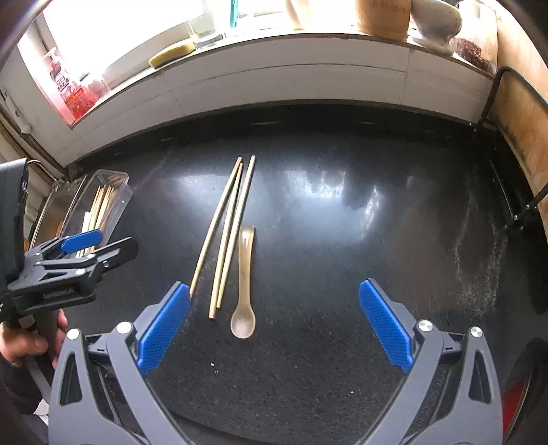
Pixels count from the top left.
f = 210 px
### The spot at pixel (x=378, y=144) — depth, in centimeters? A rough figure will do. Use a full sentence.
The camera is separated from the spot at pixel (x=378, y=144) by 31 centimeters.

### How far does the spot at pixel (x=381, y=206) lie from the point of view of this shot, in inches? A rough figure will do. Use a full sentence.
Looking through the camera, the spot at pixel (x=381, y=206) is about 10 inches away.

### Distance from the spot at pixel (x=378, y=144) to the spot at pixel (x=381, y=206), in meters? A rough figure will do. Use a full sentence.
Taking depth into account, the spot at pixel (x=381, y=206) and the spot at pixel (x=378, y=144) are 0.13 meters apart.

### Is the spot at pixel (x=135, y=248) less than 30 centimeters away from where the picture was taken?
yes

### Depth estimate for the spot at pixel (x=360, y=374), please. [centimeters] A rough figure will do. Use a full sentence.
The range from the camera to the spot at pixel (x=360, y=374) is 17 centimeters.

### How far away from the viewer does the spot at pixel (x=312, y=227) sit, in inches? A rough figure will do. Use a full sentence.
From the viewpoint of this photo, the spot at pixel (x=312, y=227) is 10 inches away.

